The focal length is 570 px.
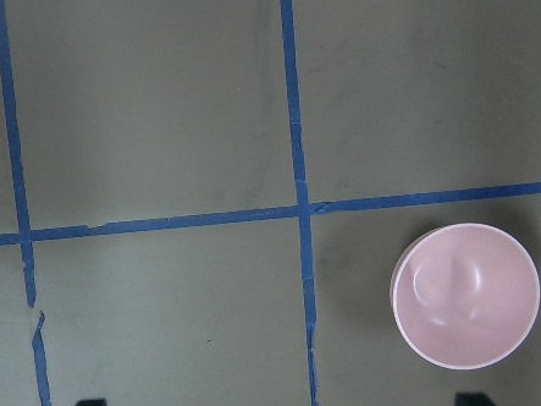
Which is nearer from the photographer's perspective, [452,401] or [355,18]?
[355,18]

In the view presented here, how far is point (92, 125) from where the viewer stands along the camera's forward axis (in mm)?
484

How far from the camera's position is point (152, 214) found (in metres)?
0.493

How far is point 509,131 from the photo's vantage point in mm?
516

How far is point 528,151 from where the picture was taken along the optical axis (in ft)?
1.703

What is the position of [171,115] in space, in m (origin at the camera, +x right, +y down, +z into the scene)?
(-0.086, -0.076, 0.489)

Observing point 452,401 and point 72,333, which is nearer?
point 72,333

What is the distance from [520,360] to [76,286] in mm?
409

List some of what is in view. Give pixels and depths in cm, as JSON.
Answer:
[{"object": "bowl", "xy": [467, 296], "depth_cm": 51.9}]

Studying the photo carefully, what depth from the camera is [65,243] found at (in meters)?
0.488

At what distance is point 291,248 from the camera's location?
50.7 centimetres

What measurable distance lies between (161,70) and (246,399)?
30.2 centimetres

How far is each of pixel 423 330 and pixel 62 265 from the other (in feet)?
1.053

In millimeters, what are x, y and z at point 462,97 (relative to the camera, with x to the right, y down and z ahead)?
(168, -93, 510)

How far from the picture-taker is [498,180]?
519 mm

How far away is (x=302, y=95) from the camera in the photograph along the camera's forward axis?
498 mm

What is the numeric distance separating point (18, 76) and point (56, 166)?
0.084 meters
